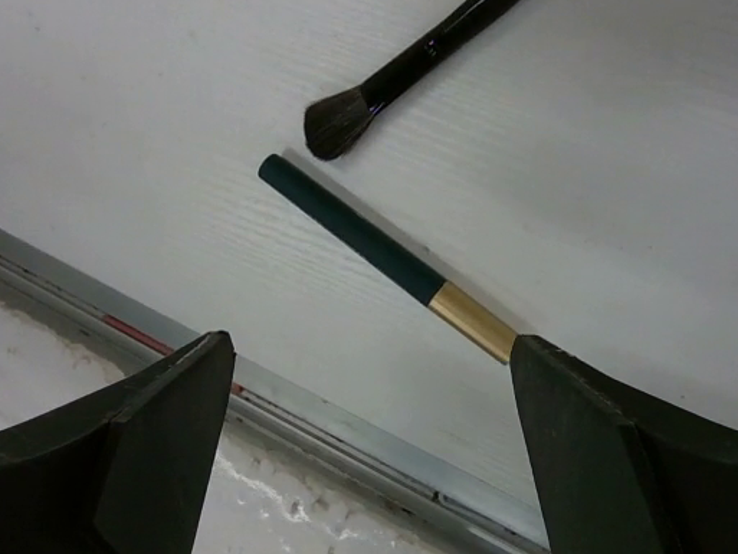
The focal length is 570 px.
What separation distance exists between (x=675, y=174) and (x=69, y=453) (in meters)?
0.196

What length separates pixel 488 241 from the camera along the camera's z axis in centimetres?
22.5

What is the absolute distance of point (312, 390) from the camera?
0.279 meters

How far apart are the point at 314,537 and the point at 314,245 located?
0.534ft

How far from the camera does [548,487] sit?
119 mm

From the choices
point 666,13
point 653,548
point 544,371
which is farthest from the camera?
point 666,13

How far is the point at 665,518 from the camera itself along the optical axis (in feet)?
0.232

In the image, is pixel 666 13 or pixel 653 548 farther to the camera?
pixel 666 13

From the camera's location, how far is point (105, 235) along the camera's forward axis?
0.303 meters

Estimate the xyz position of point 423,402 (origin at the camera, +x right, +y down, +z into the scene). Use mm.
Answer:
(25, 56, 257)

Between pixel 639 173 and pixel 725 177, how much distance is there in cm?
2.7

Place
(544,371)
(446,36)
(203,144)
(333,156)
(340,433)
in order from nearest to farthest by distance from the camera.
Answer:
(544,371) < (446,36) < (333,156) < (203,144) < (340,433)

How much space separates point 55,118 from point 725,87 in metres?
0.303

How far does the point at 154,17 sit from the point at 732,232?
252mm

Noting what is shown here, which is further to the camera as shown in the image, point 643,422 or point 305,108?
point 305,108

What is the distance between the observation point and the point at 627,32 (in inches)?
7.32

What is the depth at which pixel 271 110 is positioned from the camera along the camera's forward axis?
0.802 ft

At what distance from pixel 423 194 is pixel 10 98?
236 millimetres

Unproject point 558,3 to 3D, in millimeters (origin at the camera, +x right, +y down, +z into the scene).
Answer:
(65, -94, 191)

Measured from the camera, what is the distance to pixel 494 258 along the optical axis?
0.740ft

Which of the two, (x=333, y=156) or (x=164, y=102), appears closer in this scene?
(x=333, y=156)

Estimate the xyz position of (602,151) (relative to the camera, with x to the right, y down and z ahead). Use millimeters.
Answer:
(83, -44, 199)

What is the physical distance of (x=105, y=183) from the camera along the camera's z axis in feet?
0.960
